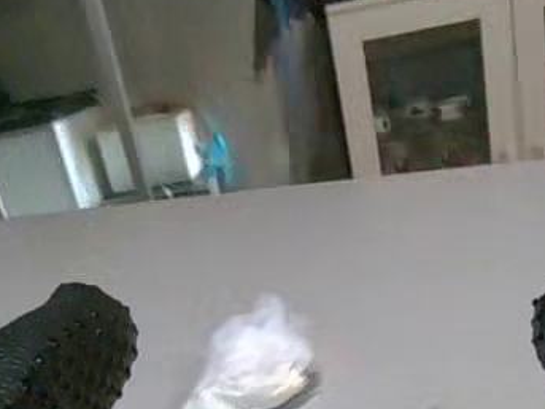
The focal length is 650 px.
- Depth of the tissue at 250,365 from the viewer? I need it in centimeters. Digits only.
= 28.7
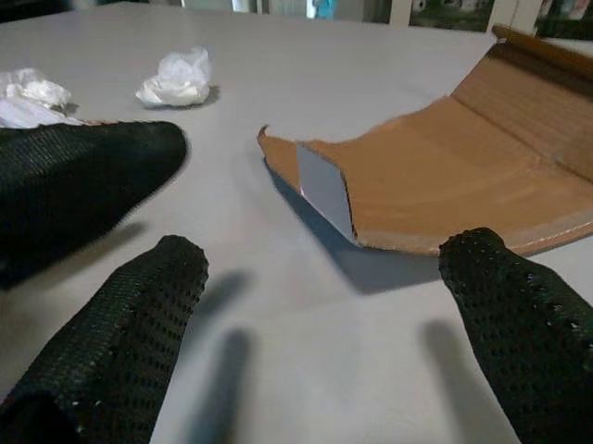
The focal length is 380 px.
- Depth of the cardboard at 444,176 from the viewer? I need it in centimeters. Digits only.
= 22.1
